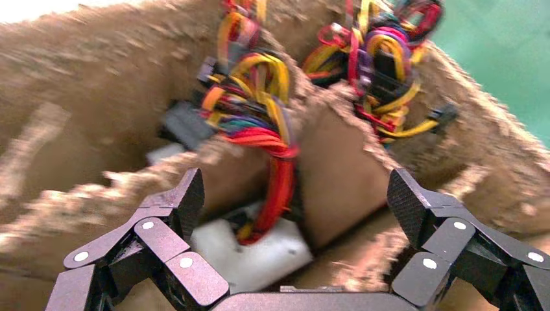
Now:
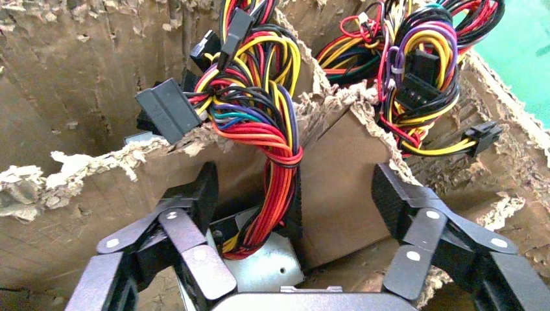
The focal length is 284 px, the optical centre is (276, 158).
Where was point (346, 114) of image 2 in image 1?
[329, 110]
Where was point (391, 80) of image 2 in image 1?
[364, 77]
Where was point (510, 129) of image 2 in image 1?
[471, 107]
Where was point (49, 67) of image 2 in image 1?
[91, 97]
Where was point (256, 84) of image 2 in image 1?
[252, 96]
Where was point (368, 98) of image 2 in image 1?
[345, 95]
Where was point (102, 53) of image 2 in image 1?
[129, 82]
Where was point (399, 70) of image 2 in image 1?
[368, 69]
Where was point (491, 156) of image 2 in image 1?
[459, 133]
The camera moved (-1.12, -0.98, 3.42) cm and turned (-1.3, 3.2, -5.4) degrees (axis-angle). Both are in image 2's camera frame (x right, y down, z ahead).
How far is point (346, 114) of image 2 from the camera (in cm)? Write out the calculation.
Same point in image 1: (329, 110)
Lens distortion: small
Without the rotation = (329, 110) rotated by (1.3, -3.2, 5.4) degrees = (317, 108)
Parallax in x = 317 - 346 = -29 px
Pixels from centre = 317 - 276 = 41 px
Depth = (focal length · move right - pixels from centre · move ahead) / parallax = (284 · (-1.12) - 41 · 3.42) / (-29) = (-318.08 - 140.22) / (-29) = -458.3 / (-29) = 15.8 cm
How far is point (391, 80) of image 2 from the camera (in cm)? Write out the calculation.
Same point in image 1: (364, 77)
Lens distortion: small
Without the rotation = (364, 77) rotated by (1.3, -3.2, 5.4) degrees = (355, 79)
Parallax in x = 355 - 391 = -36 px
Pixels from centre = 355 - 276 = 79 px
Depth = (focal length · move right - pixels from centre · move ahead) / parallax = (284 · (-1.12) - 79 · 3.42) / (-36) = (-318.08 - 270.18) / (-36) = -588.26 / (-36) = 16.3 cm
